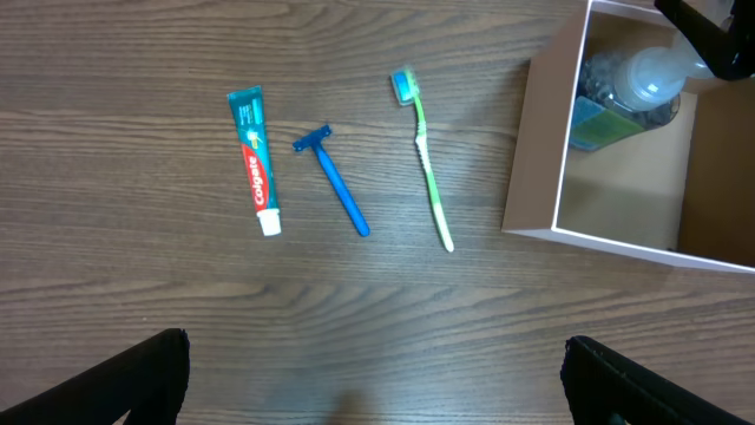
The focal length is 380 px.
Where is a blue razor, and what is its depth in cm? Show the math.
Position in the image: (336, 183)
Opposite edges: (309, 133), (360, 235)
Apparent span = √((360 − 309)² + (235 − 133)²) = 114 px
Physical span ≈ 10.9 cm
Distance from the camera = focal length × physical span / apparent span = 380 × 10.9 / 114 = 36.3 cm
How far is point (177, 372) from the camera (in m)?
0.090
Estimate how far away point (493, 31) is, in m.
0.398
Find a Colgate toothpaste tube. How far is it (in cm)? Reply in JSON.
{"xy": [254, 159], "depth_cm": 36.0}
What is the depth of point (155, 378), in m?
0.081
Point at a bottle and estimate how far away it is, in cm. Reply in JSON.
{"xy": [625, 83], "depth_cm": 26.2}
